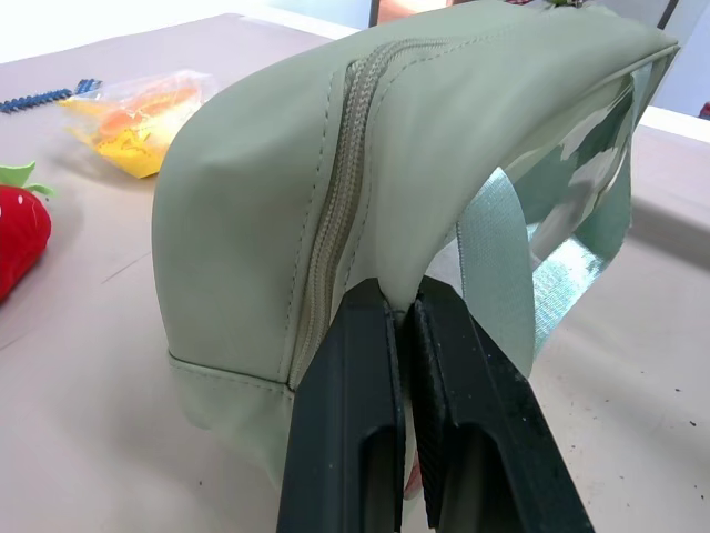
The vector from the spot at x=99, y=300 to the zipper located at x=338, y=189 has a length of 8.1 inches.
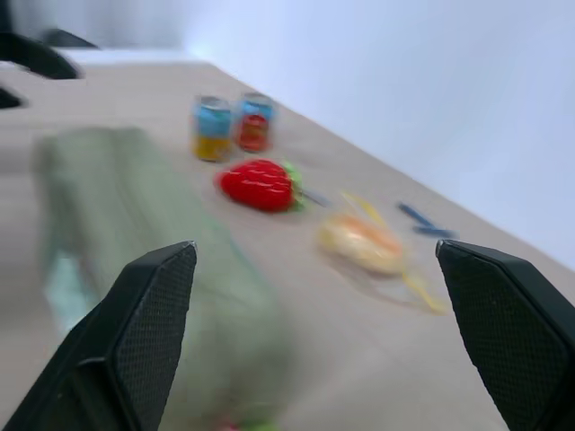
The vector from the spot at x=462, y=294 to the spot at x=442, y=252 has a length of 0.6 inches.
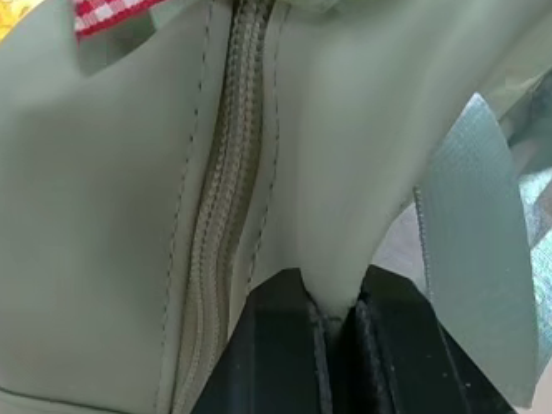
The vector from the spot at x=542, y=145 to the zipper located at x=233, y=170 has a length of 3.8 inches.
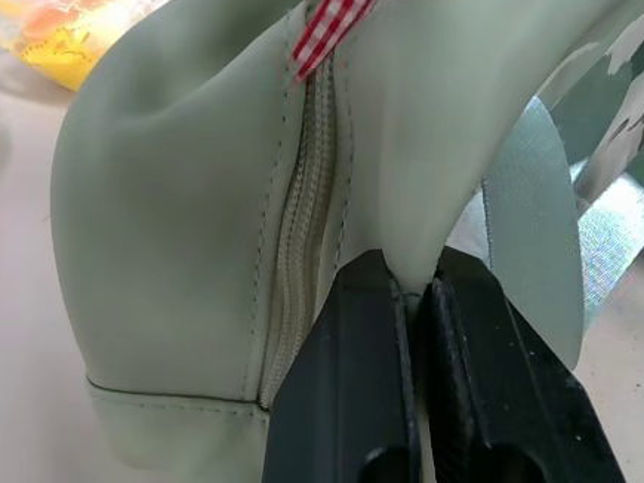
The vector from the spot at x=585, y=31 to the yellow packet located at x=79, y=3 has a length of 12.6 inches.
